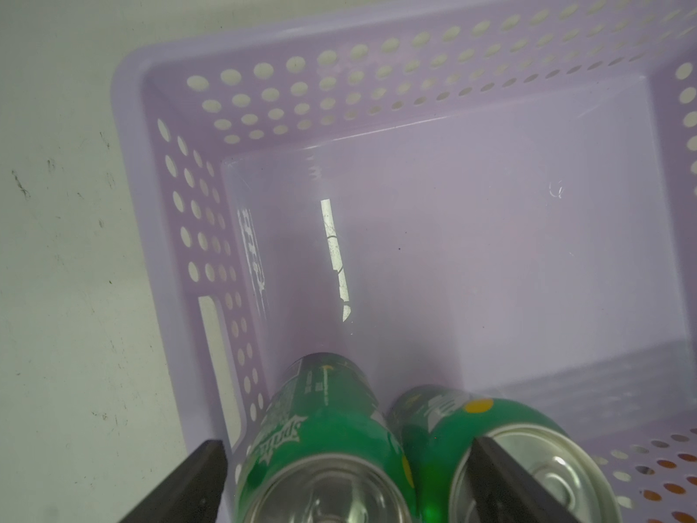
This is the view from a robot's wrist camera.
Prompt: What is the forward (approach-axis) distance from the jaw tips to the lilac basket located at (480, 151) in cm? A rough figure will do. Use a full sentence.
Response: Along where the gripper points, the separation between its tips and the lilac basket located at (480, 151) is 16 cm.

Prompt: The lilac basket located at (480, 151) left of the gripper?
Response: nope

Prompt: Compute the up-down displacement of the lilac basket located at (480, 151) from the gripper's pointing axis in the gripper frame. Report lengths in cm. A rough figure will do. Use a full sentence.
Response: Relative to where the jaws point in the wrist view, the lilac basket located at (480, 151) is 7 cm up.

